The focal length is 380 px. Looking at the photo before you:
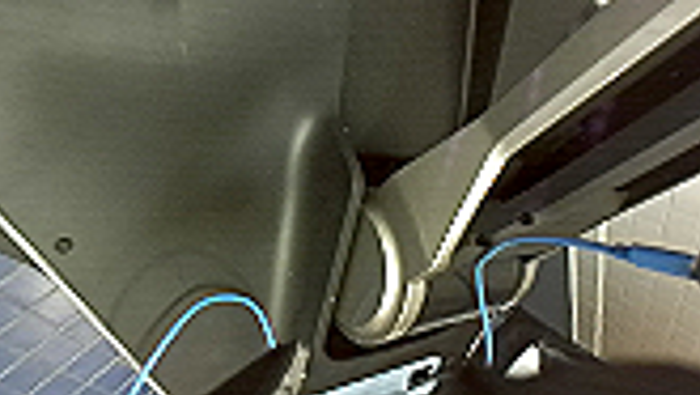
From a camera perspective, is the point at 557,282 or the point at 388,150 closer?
the point at 388,150

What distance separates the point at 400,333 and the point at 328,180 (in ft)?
0.409

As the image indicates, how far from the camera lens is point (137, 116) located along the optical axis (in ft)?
0.732

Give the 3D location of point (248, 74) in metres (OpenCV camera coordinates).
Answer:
(-0.068, -0.082, 0.255)

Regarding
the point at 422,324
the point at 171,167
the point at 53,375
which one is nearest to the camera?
the point at 171,167

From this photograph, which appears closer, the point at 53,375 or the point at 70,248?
the point at 70,248

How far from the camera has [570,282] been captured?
5.302 ft

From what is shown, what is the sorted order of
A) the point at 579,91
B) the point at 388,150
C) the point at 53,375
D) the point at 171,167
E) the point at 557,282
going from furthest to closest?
the point at 557,282
the point at 53,375
the point at 388,150
the point at 171,167
the point at 579,91

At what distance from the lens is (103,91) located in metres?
0.211

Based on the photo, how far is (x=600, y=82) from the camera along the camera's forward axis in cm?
19.0

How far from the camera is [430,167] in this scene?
25.3 centimetres

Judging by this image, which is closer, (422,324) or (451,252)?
(451,252)

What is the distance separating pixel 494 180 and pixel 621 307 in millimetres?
1632

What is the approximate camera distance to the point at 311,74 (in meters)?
0.280

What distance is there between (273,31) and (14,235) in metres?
0.194

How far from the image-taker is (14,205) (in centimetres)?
19.7

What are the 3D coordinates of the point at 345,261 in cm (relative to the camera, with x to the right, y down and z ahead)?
(-0.3, 5.1, 30.3)

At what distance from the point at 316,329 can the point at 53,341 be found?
1.533 ft

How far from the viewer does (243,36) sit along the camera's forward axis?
0.249 metres

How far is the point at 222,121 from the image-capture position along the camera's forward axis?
25.2 centimetres

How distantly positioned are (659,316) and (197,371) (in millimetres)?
1645

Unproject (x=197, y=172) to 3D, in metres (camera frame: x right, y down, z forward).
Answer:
(-0.101, -0.017, 0.249)

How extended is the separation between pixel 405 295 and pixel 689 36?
0.659ft
